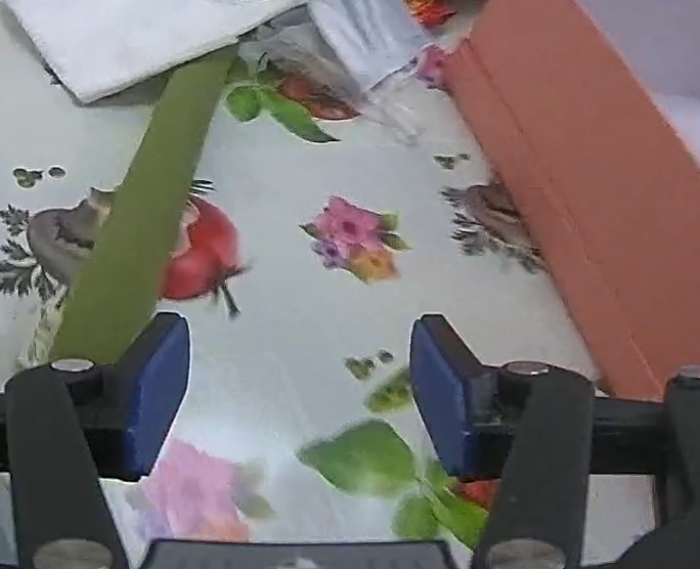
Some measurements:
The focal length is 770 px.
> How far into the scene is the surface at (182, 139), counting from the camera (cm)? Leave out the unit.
39.0
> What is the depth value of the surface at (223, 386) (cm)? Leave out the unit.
34.3
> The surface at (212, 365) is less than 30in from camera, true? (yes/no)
Yes.
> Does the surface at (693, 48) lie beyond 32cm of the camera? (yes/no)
Yes.
